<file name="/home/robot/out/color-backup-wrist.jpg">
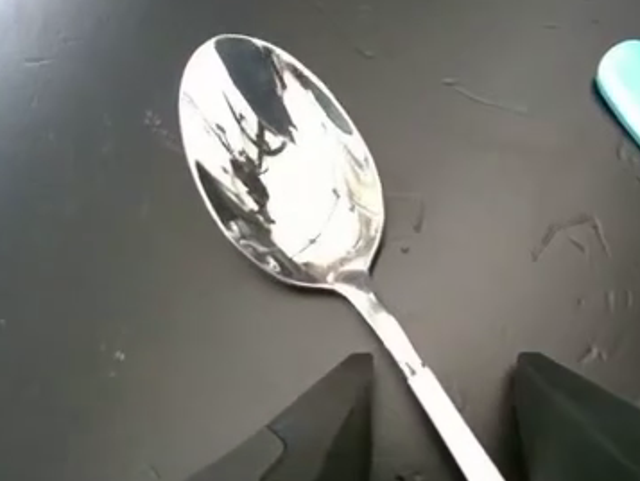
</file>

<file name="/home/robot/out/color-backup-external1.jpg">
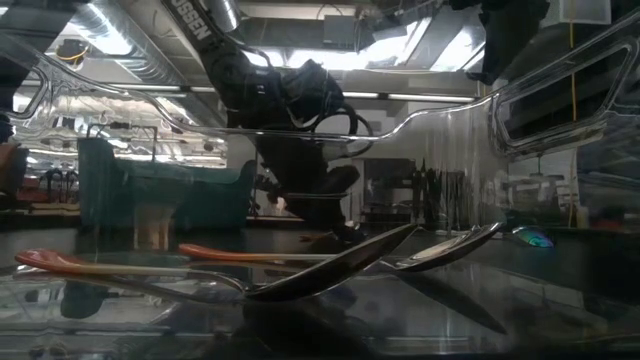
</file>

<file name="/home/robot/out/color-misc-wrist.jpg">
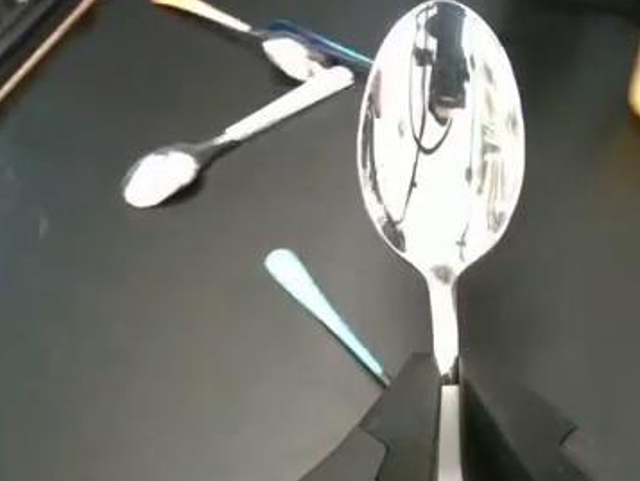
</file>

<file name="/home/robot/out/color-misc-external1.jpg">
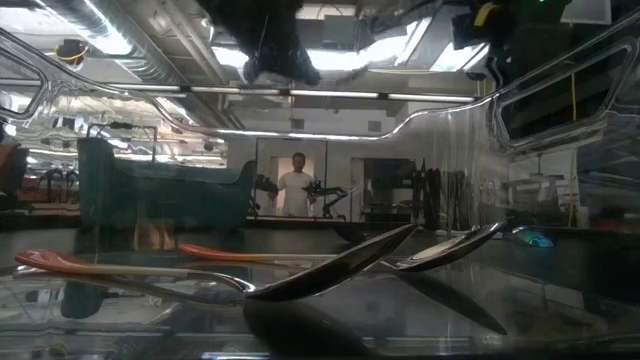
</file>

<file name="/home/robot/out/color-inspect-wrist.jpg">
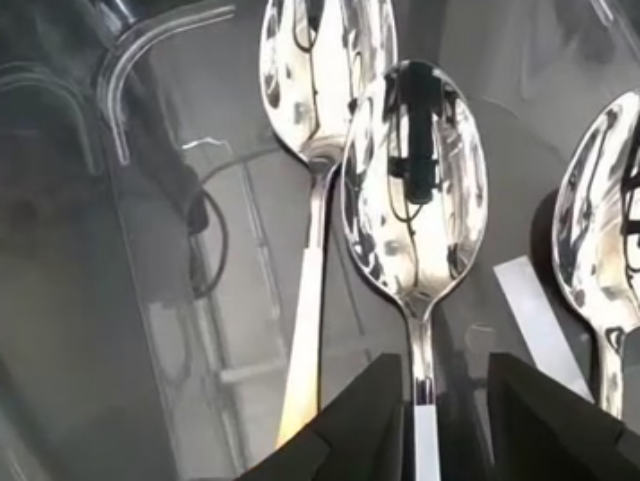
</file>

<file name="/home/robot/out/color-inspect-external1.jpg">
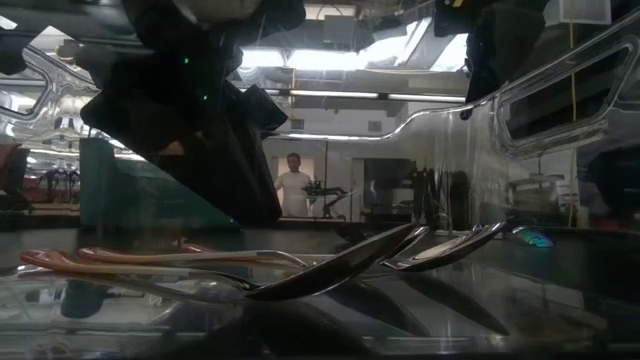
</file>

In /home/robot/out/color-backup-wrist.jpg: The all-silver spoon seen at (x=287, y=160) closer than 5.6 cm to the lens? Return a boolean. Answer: false
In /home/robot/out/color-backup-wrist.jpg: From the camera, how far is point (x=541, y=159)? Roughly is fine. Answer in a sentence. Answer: The estimated depth of point (x=541, y=159) from the camera is 12 cm.
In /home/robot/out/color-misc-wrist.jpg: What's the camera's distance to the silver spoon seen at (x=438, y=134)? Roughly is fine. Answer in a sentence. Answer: In camera coordinates, the silver spoon seen at (x=438, y=134) has a depth of 11 cm.
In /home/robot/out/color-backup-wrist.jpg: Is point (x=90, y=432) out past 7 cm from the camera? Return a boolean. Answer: true
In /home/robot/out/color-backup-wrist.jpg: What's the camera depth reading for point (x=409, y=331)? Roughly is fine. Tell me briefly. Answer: Point (x=409, y=331) appears at a camera distance of 11 cm.
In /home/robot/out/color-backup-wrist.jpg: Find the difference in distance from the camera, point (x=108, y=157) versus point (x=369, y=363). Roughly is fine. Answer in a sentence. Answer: The depth gap between point (x=369, y=363) and the farther point (x=108, y=157) is 3 cm.
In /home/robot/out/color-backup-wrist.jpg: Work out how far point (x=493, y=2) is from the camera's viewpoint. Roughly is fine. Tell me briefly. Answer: The scene depth at point (x=493, y=2) is 13 cm.
